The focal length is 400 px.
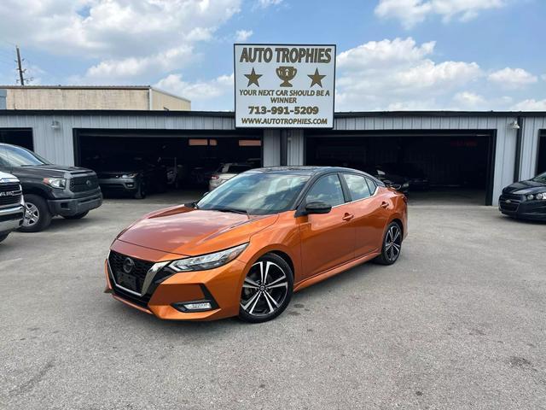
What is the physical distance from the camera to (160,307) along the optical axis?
3.33m

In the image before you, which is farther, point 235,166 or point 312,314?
point 235,166

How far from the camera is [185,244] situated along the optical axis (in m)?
3.45

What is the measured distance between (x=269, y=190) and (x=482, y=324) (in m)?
2.55

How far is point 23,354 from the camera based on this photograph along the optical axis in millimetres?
3146

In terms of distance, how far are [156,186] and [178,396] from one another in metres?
16.2

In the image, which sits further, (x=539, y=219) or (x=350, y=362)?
(x=539, y=219)

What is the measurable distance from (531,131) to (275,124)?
8.60m

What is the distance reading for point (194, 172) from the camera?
2156cm

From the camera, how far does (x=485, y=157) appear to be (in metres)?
24.0

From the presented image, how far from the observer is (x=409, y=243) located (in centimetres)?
758

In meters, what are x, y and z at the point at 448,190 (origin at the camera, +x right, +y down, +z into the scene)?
(8.91, -0.72, 20.42)

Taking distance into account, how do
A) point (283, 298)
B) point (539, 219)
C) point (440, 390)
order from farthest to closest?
point (539, 219)
point (283, 298)
point (440, 390)

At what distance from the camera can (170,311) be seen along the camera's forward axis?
3.32 meters

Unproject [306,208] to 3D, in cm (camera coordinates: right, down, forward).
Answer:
(35, 4, 415)

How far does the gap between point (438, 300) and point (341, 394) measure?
2.26 meters

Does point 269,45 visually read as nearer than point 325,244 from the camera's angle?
No

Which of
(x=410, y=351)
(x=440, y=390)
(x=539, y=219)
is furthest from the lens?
(x=539, y=219)

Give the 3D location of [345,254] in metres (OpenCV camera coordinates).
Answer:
(0.87, 0.60, 4.83)

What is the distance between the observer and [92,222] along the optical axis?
380 inches

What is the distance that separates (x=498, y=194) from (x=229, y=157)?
1566 cm

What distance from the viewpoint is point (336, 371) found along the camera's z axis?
2.95 metres

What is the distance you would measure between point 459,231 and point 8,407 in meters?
8.57
